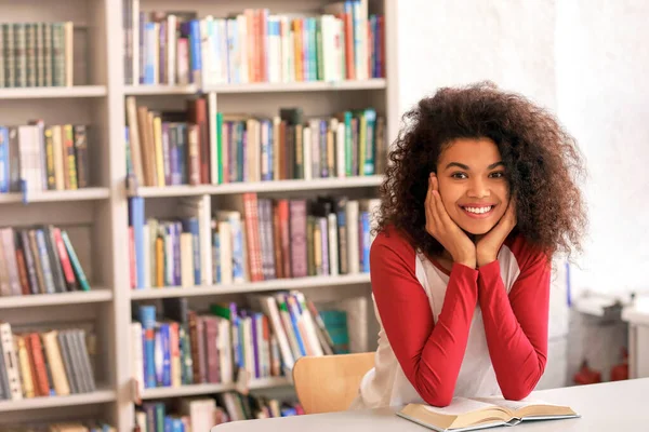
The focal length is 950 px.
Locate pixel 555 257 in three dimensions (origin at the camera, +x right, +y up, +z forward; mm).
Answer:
(506, -91, 2092)

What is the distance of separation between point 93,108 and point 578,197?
1.90 metres

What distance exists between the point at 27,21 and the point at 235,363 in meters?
1.37

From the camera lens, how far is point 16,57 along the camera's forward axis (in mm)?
3072

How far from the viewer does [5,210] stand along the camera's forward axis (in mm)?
3275

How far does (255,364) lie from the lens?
332 cm

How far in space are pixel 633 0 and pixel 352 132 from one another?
1.45m

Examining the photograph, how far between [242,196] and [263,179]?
0.09 meters

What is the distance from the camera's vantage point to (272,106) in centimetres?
353

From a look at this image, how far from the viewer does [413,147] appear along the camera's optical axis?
2027 millimetres

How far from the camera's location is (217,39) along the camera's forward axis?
3211 mm

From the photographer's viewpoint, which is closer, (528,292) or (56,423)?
(528,292)

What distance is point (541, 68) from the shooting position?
12.6 ft

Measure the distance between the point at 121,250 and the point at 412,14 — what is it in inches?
57.2

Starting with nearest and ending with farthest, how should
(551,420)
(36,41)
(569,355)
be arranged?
(551,420)
(36,41)
(569,355)

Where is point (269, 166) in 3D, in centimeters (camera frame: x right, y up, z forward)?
(-19, 17, 331)

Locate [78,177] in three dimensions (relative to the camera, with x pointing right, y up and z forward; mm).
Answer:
(-814, 127, 3154)

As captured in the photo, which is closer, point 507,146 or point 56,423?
point 507,146

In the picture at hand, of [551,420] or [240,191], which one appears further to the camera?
[240,191]

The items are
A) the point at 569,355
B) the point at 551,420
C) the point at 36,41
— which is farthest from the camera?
the point at 569,355

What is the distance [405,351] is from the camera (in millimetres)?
1882

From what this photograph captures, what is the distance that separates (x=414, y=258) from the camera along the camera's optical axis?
1963 mm

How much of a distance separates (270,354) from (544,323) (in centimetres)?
156
